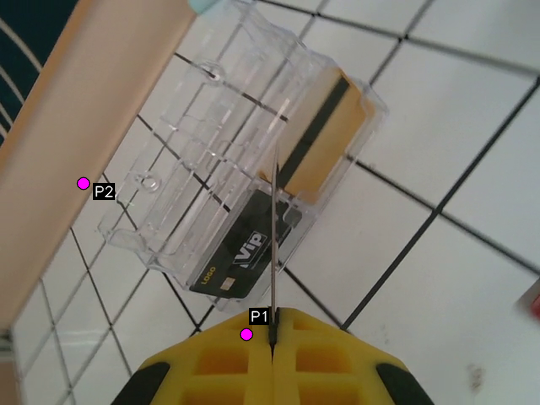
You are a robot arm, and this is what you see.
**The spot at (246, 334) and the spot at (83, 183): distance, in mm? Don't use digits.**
Five hundred twenty-two millimetres

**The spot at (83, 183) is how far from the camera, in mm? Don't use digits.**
Five hundred eleven millimetres

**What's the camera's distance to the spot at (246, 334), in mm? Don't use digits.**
Seventy-four millimetres

